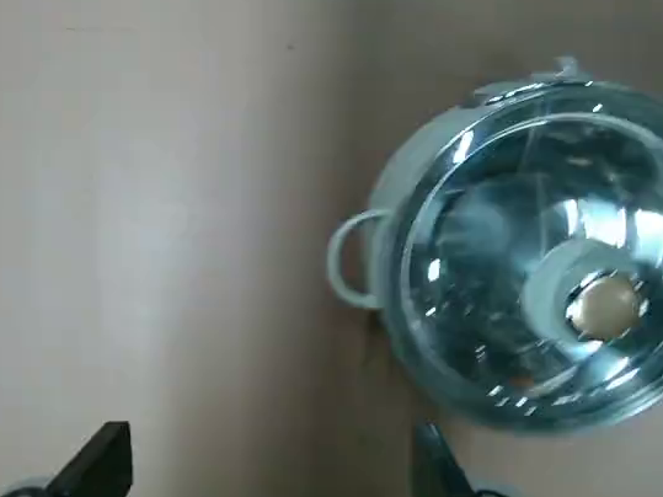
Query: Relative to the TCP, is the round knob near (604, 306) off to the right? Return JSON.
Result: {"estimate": true}
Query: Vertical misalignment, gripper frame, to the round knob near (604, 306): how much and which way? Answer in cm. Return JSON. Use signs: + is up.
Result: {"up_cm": 2.1}
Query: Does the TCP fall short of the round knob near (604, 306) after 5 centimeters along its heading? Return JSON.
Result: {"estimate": true}
